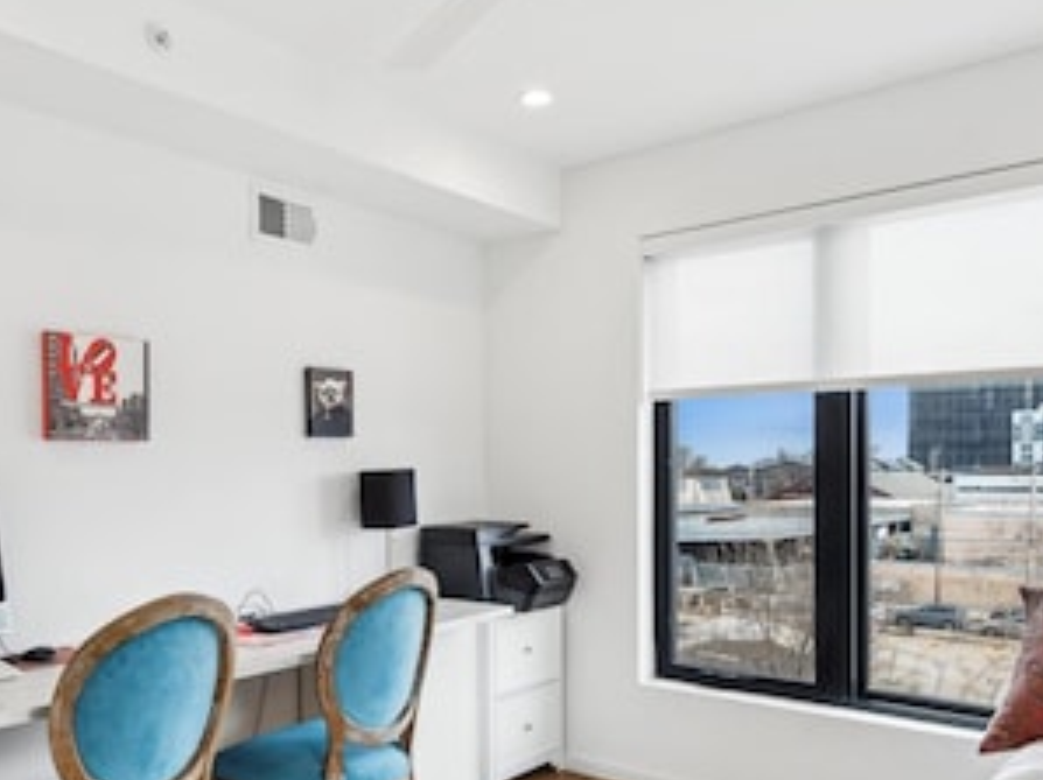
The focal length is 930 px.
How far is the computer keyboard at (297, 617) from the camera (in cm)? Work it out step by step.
Edge pixels: (243, 620), (339, 608)
Real size ~ 33.0 cm
Apparent size = sqrt((339 - 243)**2 + (620 - 608)**2) = 97 px
Distance from the camera = focal length * real size / apparent size = 930 * 33.0 / 97 = 316.4 cm
